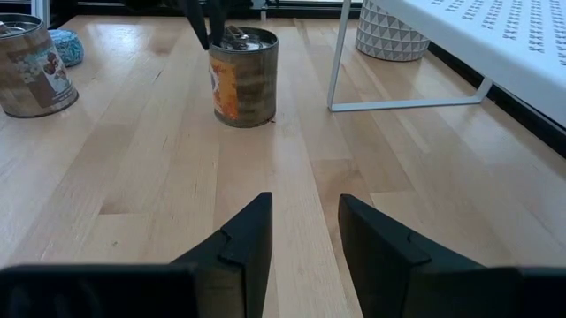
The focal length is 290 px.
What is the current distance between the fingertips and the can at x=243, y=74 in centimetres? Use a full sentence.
Measured at the fingertips, my distance to the can at x=243, y=74 is 22.5 cm.
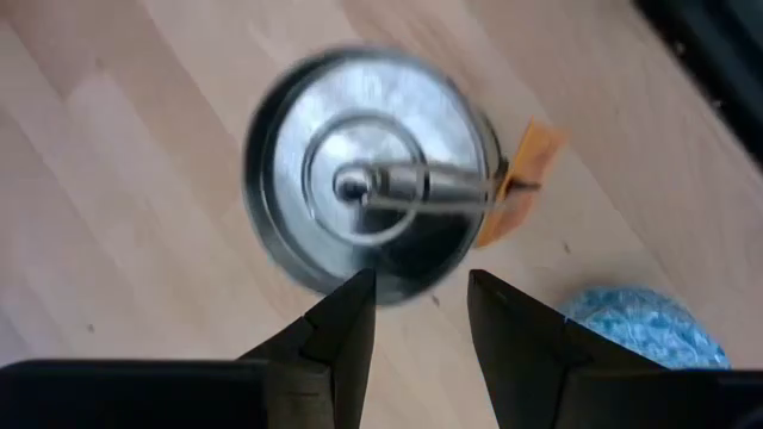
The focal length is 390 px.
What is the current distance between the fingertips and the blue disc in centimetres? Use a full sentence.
Measured at the fingertips, my distance to the blue disc is 9.2 cm.
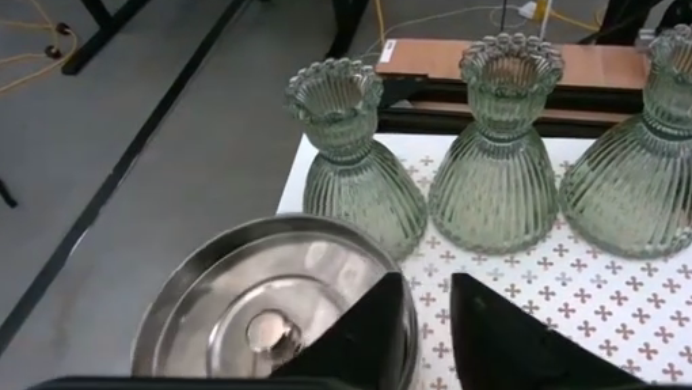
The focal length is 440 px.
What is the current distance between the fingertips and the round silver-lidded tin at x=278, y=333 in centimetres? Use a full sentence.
Measured at the fingertips, my distance to the round silver-lidded tin at x=278, y=333 is 4.2 cm.
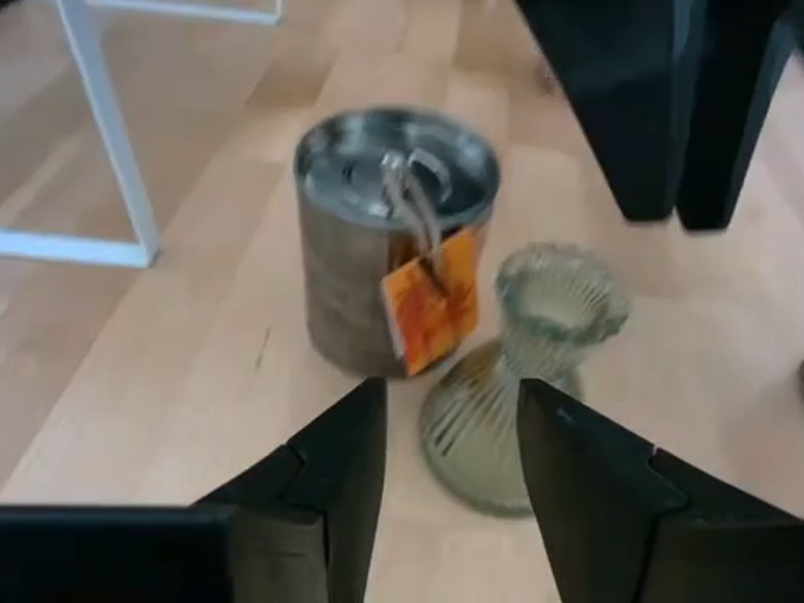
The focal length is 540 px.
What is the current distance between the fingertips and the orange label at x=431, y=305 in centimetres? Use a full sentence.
Measured at the fingertips, my distance to the orange label at x=431, y=305 is 8.3 cm.
